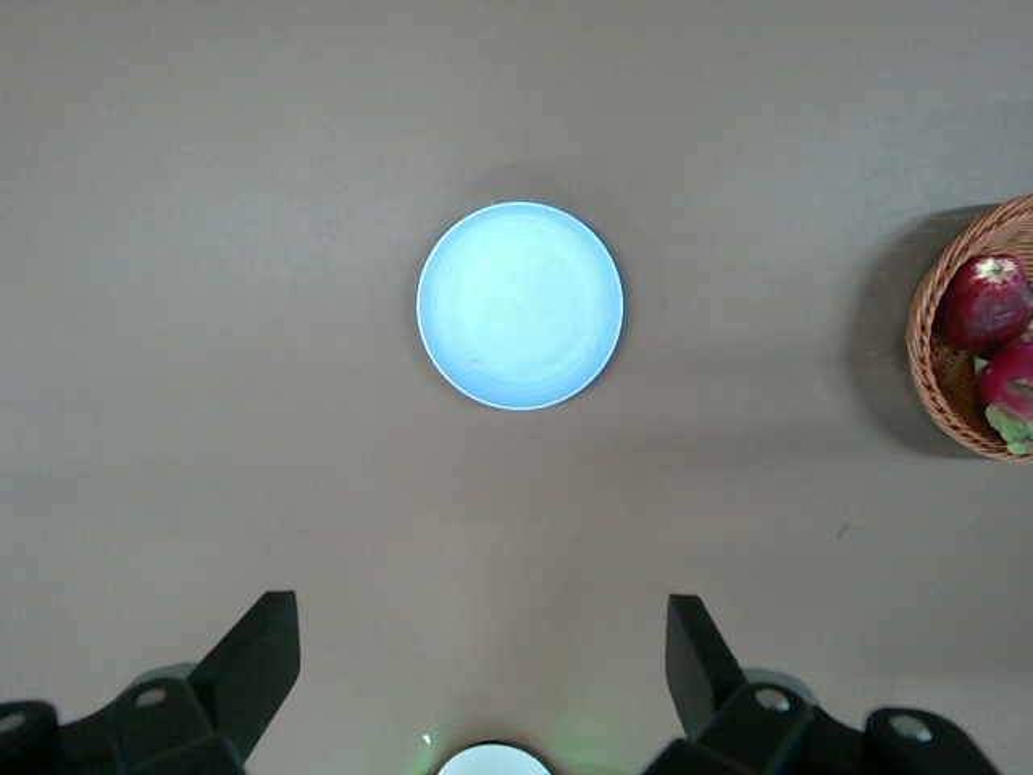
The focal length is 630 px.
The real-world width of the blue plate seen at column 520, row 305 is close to 202 millimeters.
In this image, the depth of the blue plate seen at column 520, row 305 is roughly 623 millimeters.
